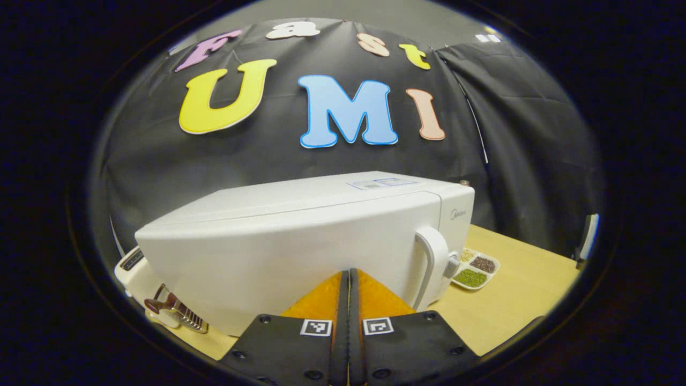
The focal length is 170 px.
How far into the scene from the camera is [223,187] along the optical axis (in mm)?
401

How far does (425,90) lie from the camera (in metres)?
0.635

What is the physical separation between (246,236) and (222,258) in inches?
1.61

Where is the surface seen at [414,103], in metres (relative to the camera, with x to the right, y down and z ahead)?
(0.312, -0.477, 0.614)

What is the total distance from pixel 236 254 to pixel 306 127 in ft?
1.525

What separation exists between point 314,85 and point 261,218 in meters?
0.544

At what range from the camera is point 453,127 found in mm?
697

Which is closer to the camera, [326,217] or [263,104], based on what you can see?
[326,217]

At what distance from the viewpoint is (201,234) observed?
0.344 feet

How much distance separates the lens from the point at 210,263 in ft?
0.361

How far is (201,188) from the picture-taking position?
1.207ft

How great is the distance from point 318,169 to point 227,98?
41.0 cm

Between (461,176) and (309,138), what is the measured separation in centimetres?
73.3

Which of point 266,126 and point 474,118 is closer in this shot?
point 266,126

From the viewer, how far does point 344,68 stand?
1.560ft

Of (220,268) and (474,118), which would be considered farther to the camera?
(474,118)

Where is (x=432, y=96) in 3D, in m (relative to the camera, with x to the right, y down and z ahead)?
(0.458, -0.593, 0.654)

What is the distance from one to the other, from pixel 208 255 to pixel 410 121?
2.502 ft

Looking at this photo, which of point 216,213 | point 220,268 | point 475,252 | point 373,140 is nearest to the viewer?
point 220,268

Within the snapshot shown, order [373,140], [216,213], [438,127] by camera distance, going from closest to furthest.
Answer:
[216,213] < [373,140] < [438,127]

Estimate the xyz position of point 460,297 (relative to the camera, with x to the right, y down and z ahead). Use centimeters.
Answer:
(24.5, 24.0, 23.6)

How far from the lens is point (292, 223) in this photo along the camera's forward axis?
0.124 metres

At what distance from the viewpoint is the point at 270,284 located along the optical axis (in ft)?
0.418
